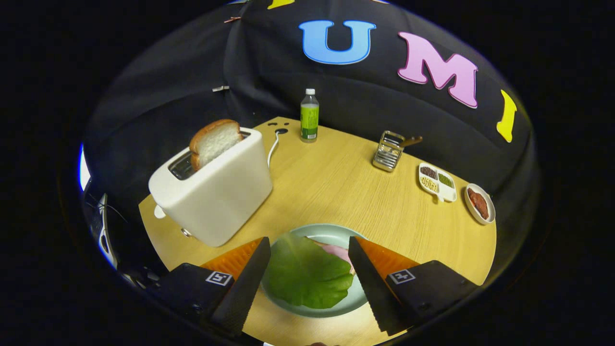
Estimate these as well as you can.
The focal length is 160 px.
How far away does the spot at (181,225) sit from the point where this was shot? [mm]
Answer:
154mm
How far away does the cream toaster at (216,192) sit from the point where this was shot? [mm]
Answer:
190mm
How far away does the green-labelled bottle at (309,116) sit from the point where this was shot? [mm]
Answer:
480mm
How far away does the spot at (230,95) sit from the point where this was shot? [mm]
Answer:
696mm
